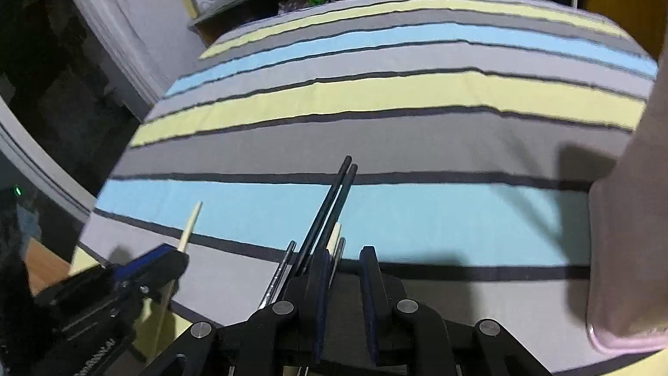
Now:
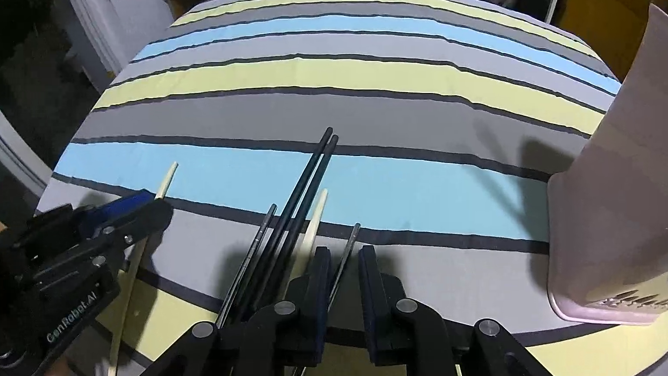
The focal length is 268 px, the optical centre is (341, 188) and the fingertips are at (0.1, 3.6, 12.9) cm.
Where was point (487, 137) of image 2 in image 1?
[518, 149]
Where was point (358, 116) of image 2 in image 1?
[378, 140]
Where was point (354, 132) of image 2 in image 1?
[375, 159]
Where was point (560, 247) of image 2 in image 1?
[603, 268]
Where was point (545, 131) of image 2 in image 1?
[583, 132]
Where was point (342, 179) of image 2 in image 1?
[362, 212]
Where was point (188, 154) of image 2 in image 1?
[214, 191]
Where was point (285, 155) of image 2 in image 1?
[305, 189]
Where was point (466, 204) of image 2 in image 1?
[496, 230]
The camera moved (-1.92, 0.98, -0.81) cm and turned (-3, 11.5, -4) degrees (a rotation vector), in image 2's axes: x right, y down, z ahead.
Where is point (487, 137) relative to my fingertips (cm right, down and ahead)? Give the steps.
In image 1: (518, 149)
Lens distortion: too large to triangulate
Depth by eye ~ 15.9 cm
Right of the camera ~ 9.8 cm
Down from the camera ~ -3.4 cm
From the fingertips = (right, down, depth) - fingertips = (9.8, -3.4, 15.9) - (0.1, 3.6, 12.9) = (9.7, -7.0, 3.0) cm
Is that point where the fingertips would close? no
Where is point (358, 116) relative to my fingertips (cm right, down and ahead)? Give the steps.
In image 1: (378, 140)
Lens distortion: small
With the camera's turn undone = (378, 140) rotated by (3, -11.5, 4) degrees = (328, 127)
Parallax in x = 328 - 358 = -30 px
Pixels from centre = 328 - 341 = -13 px
Depth = (focal length * move right - pixels from centre * move ahead) / parallax = (268 * (-1.92) - (-13) * (-0.81)) / (-30) = (-514.56 - 10.53) / (-30) = -525.09 / (-30) = 17.5 cm
Right of the camera = (x - centre x) * depth / focal length = (358 - 341) * 17.5 / 268 = 1.1 cm
Down from the camera = (y - centre y) * depth / focal length = (116 - 188) * 17.5 / 268 = -4.7 cm
From the fingertips = (right, down, depth) - fingertips = (1.1, -4.7, 17.5) - (0.1, 3.6, 12.9) = (1.0, -8.3, 4.6) cm
Is that point where the fingertips would close? no
